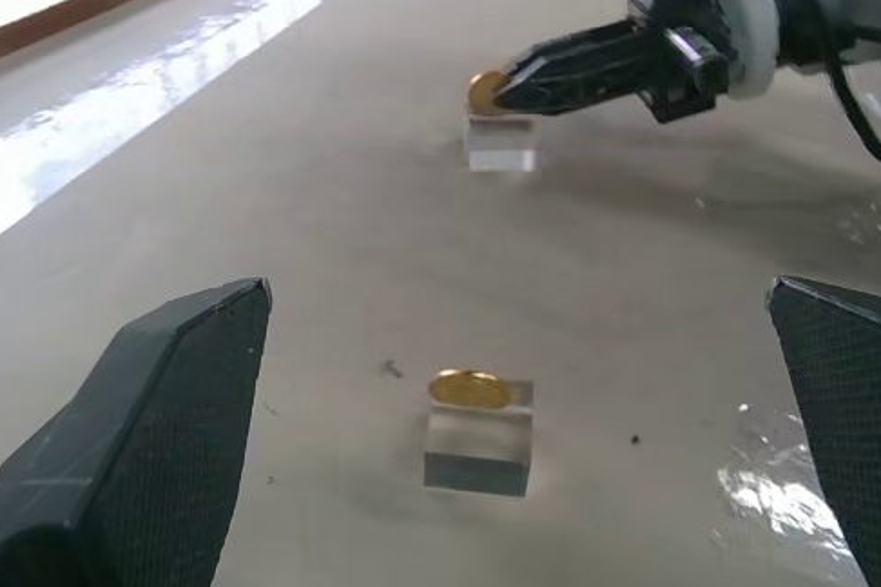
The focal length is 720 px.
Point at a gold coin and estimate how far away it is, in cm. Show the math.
Pixel: (477, 390)
Edges: (430, 385), (510, 393)
Apparent size = sqrt((510 - 430)**2 + (393 - 385)**2) = 80 px
Actual size ~ 2.2 cm
Distance from the camera = focal length * actual size / apparent size = 720 * 2.2 / 80 = 19.8 cm
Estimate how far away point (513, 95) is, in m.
0.306
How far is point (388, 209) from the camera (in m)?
0.294
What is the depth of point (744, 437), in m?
0.214
